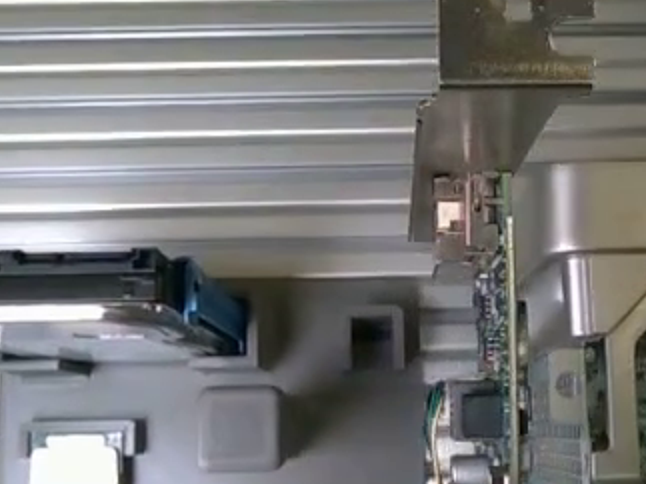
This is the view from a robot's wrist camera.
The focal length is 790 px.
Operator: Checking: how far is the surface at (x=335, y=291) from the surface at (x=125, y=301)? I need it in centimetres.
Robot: Around 16.7 cm
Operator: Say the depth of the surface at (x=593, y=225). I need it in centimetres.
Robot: Around 24.6 cm
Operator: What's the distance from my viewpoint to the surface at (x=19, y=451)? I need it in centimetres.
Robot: Around 39.8 cm
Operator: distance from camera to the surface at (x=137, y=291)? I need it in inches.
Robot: Around 10.6 in
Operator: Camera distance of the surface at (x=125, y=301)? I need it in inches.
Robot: Around 10.6 in
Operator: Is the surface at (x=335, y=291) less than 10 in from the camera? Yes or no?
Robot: No
